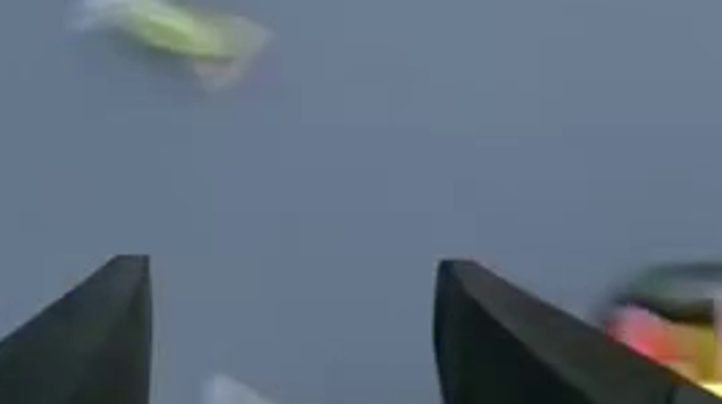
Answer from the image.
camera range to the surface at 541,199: 35 centimetres.
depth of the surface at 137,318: 9 centimetres.
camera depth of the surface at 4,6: 36 centimetres.
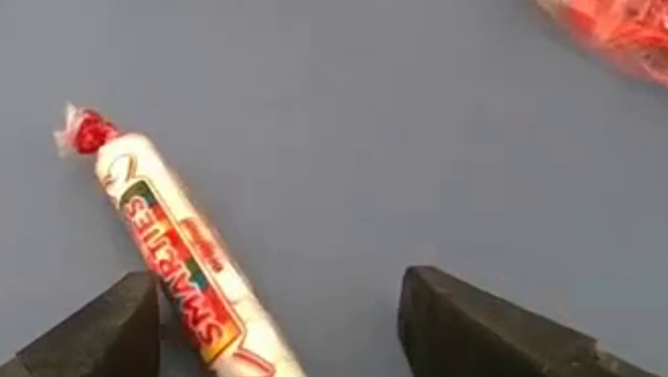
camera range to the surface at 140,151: 11 centimetres.
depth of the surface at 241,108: 13 centimetres.
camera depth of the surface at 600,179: 13 centimetres.
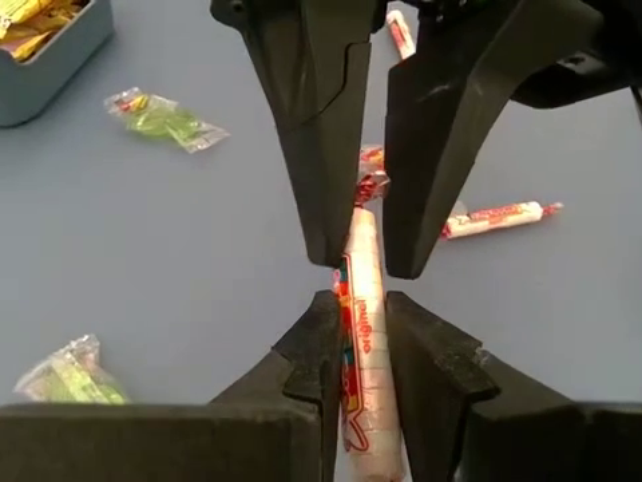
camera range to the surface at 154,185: 26 centimetres.
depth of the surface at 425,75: 12 centimetres.
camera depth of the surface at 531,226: 27 centimetres.
